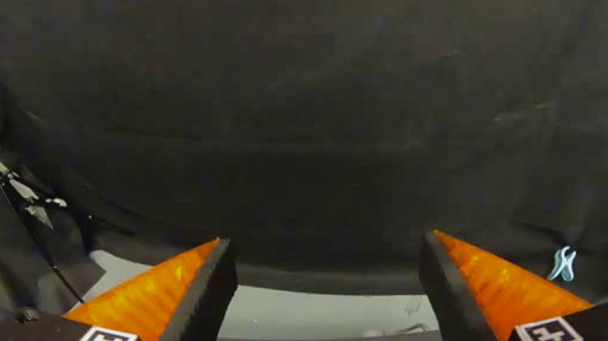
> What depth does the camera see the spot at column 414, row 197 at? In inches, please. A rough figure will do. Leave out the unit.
30
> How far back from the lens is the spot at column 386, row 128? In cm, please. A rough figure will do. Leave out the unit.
62
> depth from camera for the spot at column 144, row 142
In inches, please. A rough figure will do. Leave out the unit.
27
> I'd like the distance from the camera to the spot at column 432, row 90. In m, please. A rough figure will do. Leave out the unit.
0.56
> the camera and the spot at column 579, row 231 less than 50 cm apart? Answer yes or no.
no
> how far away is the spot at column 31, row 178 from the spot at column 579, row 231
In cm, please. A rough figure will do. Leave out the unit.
154
